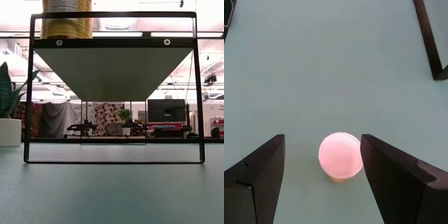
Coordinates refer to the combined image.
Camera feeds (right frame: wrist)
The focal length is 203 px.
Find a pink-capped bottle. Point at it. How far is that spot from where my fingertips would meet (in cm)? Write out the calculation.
Where the fingertips would meet: pixel (328, 145), depth ≈ 10.9 cm
Pink-capped bottle: pixel (340, 155), depth ≈ 11.3 cm
Ahead = object depth - fingertip depth = 11.3 - 10.9 = 0.4 cm
Right of the fingertips ≈ 0.7 cm
Down from the fingertips ≈ 0.6 cm
Straight-line distance = √(ahead² + right² + down²) = √(0.4² + 0.7² + 0.6²) = 1.0 cm
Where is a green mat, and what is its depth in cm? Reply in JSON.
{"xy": [316, 68], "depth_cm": 21.2}
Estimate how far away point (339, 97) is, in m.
0.195
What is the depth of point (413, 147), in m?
0.167
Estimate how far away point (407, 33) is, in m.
0.222
